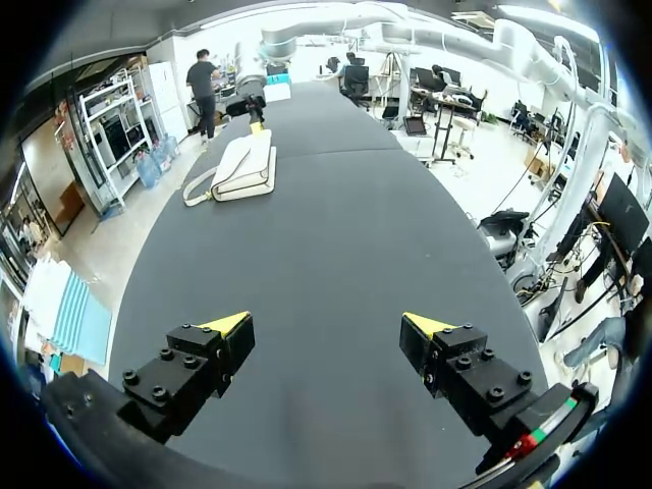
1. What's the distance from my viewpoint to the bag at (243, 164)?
16.9 inches
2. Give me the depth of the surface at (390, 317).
9.9 inches
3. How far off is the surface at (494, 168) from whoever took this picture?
84.1 inches
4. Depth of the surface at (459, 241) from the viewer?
12.8 inches
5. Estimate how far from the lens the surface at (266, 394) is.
7.5 inches
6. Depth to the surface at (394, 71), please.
149.8 inches
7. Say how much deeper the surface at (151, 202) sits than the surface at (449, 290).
71.1 inches
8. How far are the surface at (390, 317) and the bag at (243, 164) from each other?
16.2 inches
